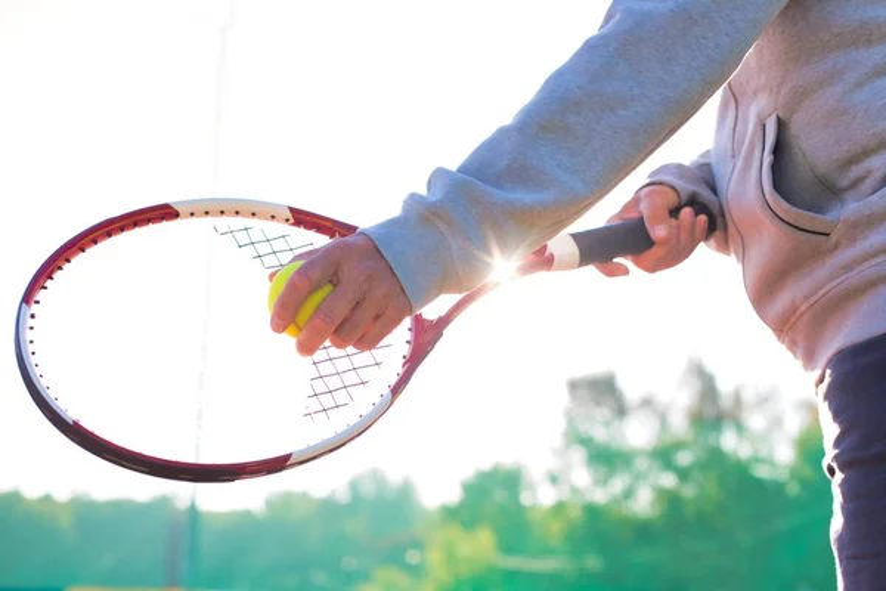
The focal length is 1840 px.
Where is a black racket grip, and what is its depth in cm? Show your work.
Position in the image: (625, 238)
Opposite edges: (579, 250), (712, 214)
Size in pixels = √((712 - 579)² + (250 - 214)²) = 138 px
Real size ≈ 18.5 cm
Distance = focal length × real size / size in pixels = 1840 × 18.5 / 138 = 246.7 cm
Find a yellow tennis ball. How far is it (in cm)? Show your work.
Position in the image: (307, 302)
Opposite edges: (281, 269), (309, 318)
Size in pixels = √((309 - 281)² + (318 - 269)²) = 56 px
Real size ≈ 5.2 cm
Distance = focal length × real size / size in pixels = 1840 × 5.2 / 56 = 170.9 cm
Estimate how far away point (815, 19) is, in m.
1.885
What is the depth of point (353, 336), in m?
1.714
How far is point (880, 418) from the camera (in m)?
1.749
